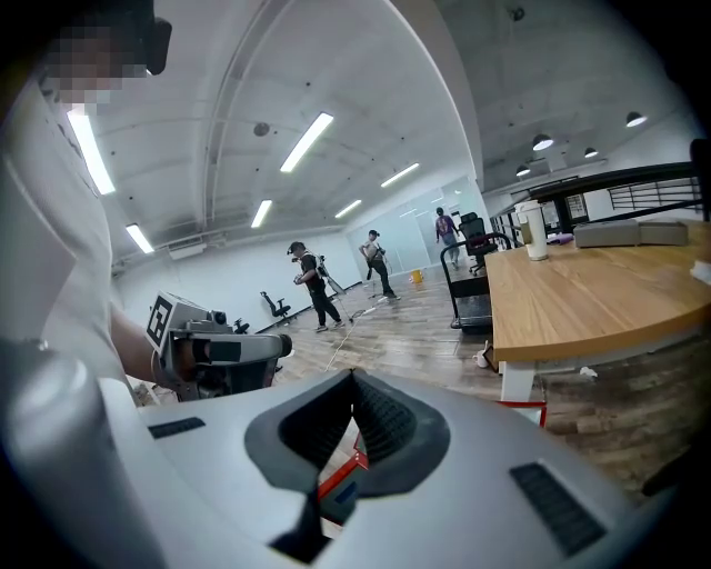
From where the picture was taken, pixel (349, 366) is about 5 ft away.
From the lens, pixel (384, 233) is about 19 ft away.
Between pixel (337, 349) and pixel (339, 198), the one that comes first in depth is pixel (337, 349).
